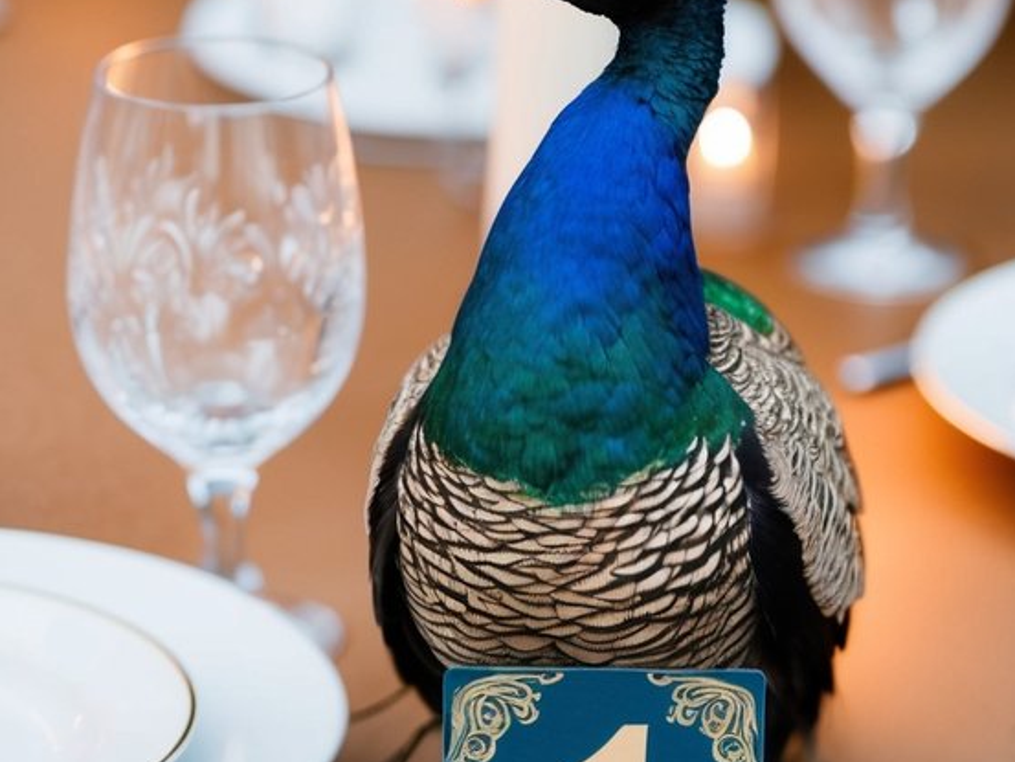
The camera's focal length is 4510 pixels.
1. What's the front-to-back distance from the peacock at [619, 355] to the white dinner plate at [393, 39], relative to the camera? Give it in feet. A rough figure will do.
2 feet, approximately.
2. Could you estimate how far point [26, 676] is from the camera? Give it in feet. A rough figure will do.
Point [26, 676] sits about 4 feet away.
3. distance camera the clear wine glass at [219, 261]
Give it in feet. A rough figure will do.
About 5 feet from the camera.
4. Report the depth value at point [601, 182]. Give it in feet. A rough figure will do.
About 4 feet from the camera.
